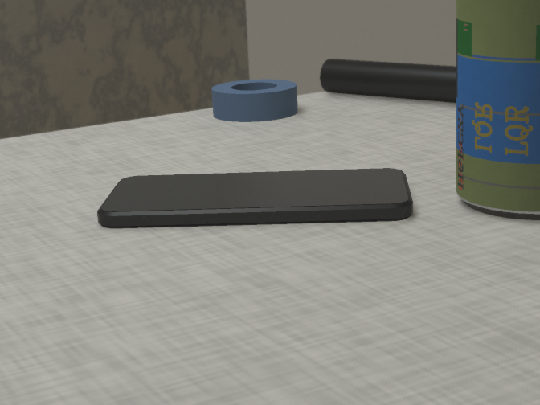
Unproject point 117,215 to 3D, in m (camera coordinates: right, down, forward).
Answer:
(-0.070, 0.006, 0.508)

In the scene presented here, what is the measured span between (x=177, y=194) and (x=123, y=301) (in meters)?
0.12

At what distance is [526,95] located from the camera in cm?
47.7

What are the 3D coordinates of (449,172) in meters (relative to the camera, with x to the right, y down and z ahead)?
(0.095, -0.016, 0.584)

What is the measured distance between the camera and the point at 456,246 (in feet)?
1.52

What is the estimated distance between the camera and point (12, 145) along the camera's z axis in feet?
2.30

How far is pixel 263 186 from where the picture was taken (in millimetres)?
542

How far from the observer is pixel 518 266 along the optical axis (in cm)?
43.6

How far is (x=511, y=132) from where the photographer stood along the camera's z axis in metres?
0.48

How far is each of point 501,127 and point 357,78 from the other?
1.052 feet

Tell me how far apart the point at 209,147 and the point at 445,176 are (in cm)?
15.9

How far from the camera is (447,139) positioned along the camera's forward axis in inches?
26.02

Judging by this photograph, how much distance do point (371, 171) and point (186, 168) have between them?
115mm

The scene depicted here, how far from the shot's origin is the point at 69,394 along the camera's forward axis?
339 millimetres

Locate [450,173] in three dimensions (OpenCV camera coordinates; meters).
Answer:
(0.095, -0.015, 0.583)

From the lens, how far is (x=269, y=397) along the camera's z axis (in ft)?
1.09

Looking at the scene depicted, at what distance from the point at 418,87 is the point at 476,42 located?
0.28 m
